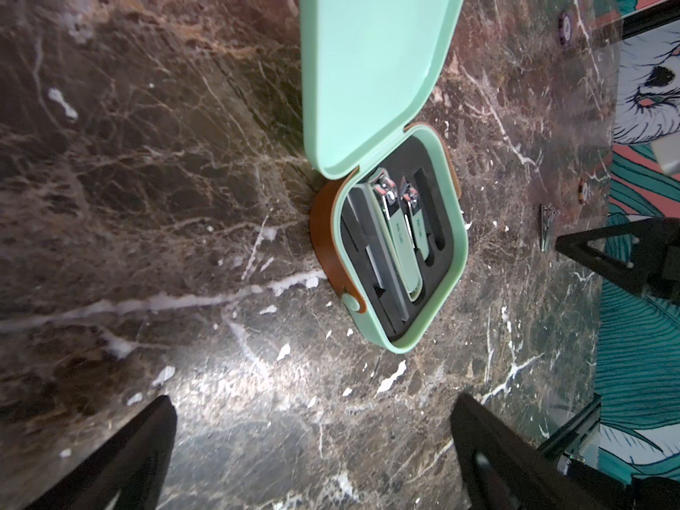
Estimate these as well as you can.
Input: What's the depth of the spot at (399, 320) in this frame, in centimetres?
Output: roughly 17.7 cm
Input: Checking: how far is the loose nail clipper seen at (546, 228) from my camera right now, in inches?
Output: roughly 15.3 in
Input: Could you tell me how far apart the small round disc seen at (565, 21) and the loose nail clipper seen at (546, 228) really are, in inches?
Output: roughly 9.7 in
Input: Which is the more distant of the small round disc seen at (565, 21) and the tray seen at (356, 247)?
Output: the small round disc
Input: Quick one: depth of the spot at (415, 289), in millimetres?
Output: roughly 188 mm
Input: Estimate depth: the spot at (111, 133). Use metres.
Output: roughly 0.091 m
